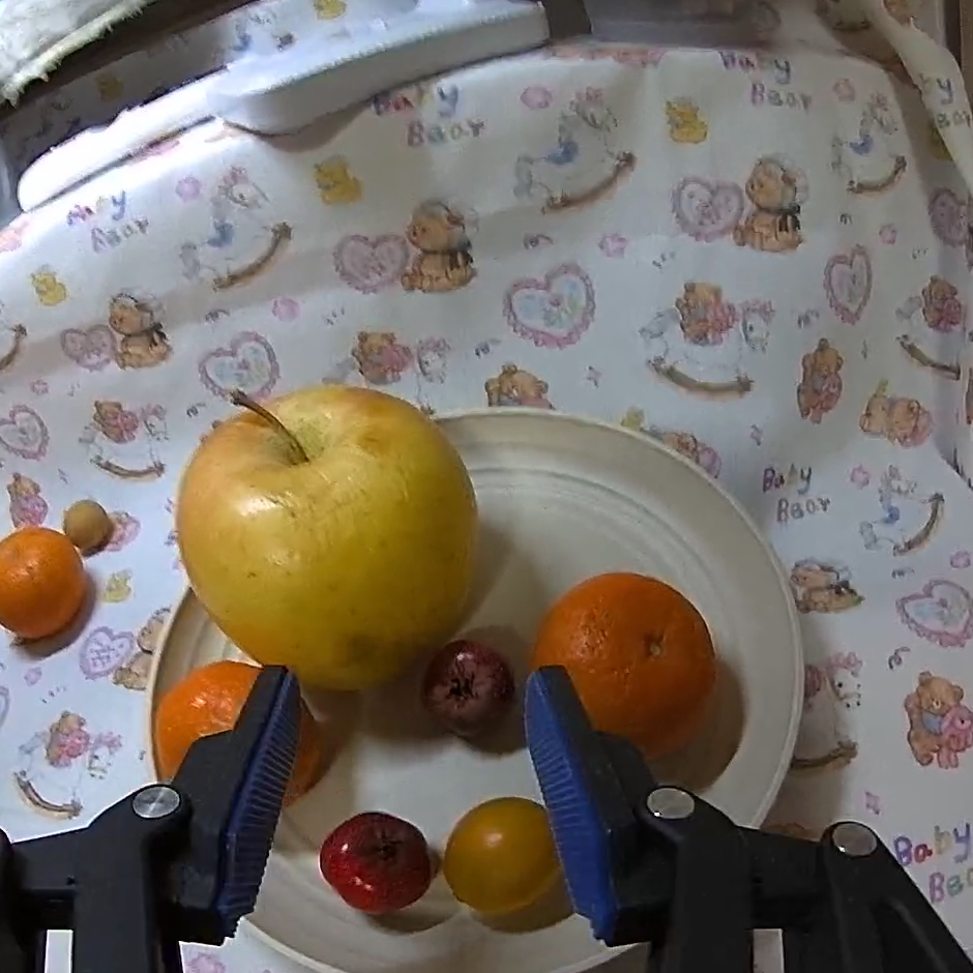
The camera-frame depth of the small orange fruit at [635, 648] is 14 centimeters.
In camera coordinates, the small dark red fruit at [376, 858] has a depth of 14 centimeters.
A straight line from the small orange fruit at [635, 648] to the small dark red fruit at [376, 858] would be 8 centimeters long.
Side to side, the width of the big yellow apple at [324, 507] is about 8 centimeters.
